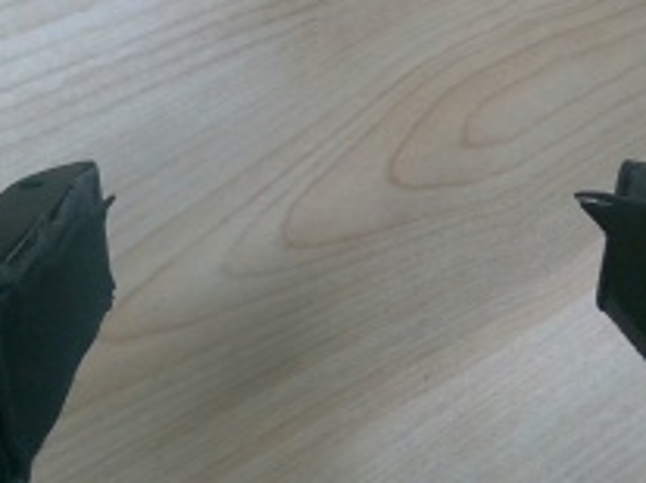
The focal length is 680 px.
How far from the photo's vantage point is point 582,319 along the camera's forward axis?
16.5cm

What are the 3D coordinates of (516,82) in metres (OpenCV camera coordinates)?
(0.049, -0.041, 0.172)

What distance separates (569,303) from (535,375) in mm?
20

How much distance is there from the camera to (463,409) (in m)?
0.16

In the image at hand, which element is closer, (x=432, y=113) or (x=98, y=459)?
(x=98, y=459)

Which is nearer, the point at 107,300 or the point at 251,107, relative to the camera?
the point at 107,300

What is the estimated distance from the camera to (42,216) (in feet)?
0.28

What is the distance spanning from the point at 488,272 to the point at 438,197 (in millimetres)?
21

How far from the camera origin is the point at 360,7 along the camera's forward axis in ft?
0.55

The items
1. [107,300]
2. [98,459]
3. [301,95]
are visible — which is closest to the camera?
[107,300]

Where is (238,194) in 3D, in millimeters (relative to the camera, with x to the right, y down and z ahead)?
(-19, -11, 155)

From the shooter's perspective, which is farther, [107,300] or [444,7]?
[444,7]

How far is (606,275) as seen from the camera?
102 millimetres

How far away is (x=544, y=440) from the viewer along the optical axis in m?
0.16

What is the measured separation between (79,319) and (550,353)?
11.3 centimetres

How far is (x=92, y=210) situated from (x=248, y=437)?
0.231 feet

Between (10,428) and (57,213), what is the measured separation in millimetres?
28

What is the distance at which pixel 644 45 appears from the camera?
0.18 m

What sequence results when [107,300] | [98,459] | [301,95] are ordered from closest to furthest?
1. [107,300]
2. [98,459]
3. [301,95]

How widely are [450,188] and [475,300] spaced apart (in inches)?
1.08

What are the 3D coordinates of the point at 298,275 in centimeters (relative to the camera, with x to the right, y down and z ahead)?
(-0.6, 0.8, 15.5)

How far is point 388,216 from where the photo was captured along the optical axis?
0.16 meters

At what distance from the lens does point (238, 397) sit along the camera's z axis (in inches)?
5.83
